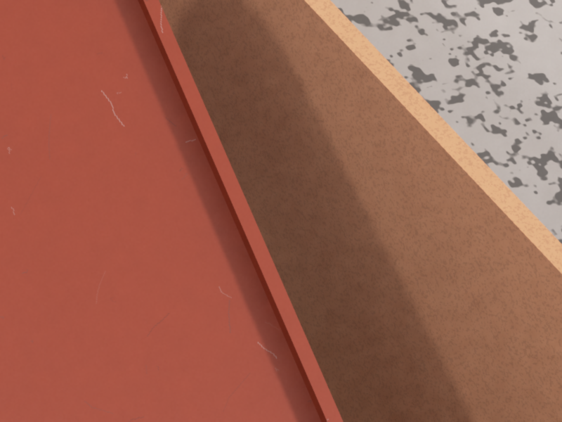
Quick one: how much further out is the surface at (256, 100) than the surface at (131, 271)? by 8.0 cm
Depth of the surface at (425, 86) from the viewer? Looks like 79.0 cm.
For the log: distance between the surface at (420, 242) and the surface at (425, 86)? Looks like 31.5 cm.
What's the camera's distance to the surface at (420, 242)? That's 48.1 cm.
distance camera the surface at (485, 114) Approximately 78.6 cm.
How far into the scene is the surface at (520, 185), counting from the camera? 76.3 cm or so.
